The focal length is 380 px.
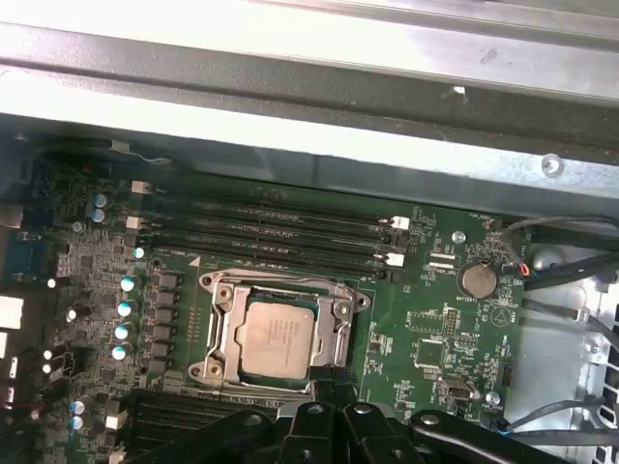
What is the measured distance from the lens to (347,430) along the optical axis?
0.347 ft

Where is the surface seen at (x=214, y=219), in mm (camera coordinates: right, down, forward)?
(-58, -10, 232)

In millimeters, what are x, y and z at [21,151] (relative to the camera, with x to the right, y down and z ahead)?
(-142, -42, 186)

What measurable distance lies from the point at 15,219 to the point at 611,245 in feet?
1.179

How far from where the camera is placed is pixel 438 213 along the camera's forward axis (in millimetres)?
232

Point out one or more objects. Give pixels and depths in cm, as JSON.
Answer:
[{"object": "socket", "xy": [224, 307], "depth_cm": 23.1}, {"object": "coin battery", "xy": [477, 279], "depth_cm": 22.7}, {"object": "cpu", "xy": [279, 333], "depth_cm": 22.6}]

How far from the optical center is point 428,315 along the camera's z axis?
0.766 ft

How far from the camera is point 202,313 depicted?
9.19 inches

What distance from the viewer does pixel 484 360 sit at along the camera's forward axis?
9.22 inches

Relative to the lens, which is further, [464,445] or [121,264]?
[121,264]

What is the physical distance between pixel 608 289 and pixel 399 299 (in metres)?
0.140

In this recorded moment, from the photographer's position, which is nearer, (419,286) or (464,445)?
(464,445)

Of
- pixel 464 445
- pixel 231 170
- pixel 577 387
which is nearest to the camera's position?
pixel 464 445

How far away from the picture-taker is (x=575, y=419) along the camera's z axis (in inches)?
9.70

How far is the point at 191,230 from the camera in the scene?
232 mm

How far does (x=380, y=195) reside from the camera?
22.3cm

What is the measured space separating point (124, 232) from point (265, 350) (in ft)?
0.368

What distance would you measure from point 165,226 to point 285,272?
7.7cm
